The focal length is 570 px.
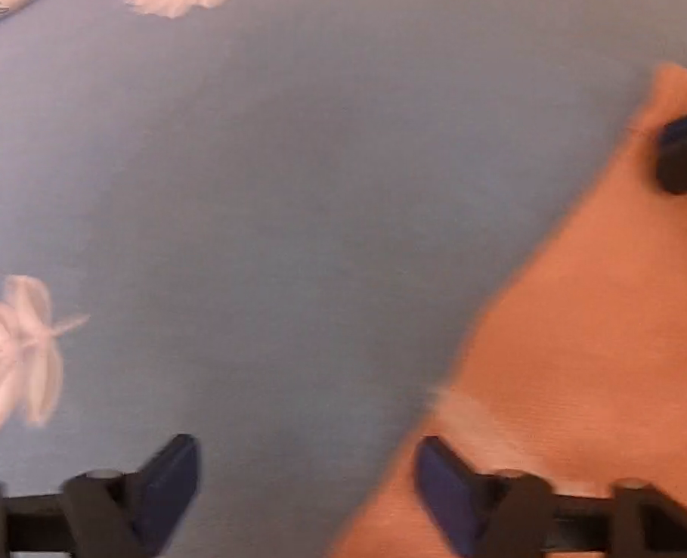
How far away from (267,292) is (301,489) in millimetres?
74

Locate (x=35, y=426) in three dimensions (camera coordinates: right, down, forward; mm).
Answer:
(-121, 57, 193)

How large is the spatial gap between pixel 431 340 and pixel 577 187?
8.6 cm

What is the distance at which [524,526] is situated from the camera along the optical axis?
7.8 centimetres

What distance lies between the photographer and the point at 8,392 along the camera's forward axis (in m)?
0.203

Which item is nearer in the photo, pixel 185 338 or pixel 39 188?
pixel 185 338

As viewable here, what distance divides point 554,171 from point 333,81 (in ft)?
0.372

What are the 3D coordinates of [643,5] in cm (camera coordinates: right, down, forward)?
(17.3, -15.8, 26.4)

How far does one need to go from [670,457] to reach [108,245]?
22.9cm

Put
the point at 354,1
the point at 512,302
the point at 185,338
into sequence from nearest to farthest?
the point at 512,302
the point at 185,338
the point at 354,1

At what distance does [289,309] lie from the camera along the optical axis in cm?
20.1

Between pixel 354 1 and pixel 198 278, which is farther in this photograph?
pixel 354 1

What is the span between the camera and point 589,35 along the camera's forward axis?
0.253m

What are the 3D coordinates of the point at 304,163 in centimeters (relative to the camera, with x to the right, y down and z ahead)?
(-1.6, -4.9, 23.5)

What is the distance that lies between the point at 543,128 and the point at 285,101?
0.390ft

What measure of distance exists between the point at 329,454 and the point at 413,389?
0.033 m

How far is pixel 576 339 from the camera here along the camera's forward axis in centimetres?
16.1

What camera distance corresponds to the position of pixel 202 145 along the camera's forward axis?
25.3 centimetres

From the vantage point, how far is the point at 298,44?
0.281 metres

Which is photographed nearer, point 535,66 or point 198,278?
point 198,278

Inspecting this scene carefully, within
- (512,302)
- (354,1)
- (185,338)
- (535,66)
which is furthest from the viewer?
(354,1)

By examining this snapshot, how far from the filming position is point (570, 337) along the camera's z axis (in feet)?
0.530

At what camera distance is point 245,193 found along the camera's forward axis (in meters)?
0.232
